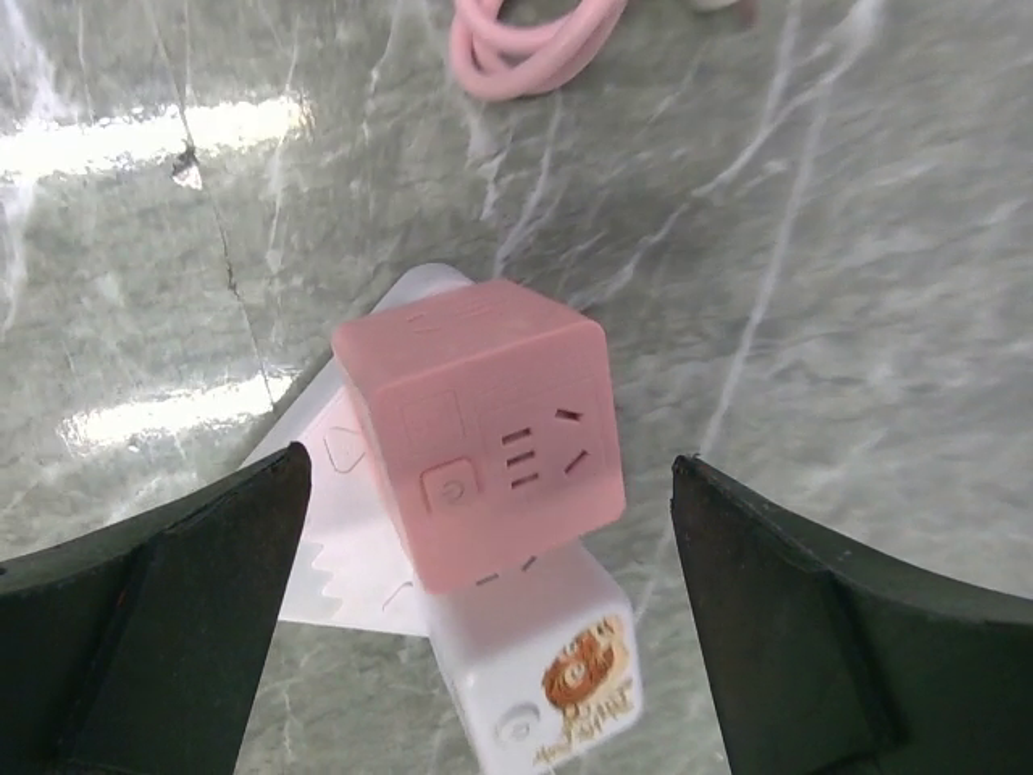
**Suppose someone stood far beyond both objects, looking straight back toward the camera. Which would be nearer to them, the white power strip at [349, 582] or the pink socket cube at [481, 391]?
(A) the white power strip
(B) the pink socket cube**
(A) the white power strip

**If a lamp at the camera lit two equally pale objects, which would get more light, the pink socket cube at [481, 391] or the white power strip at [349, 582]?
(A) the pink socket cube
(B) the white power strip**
(A) the pink socket cube

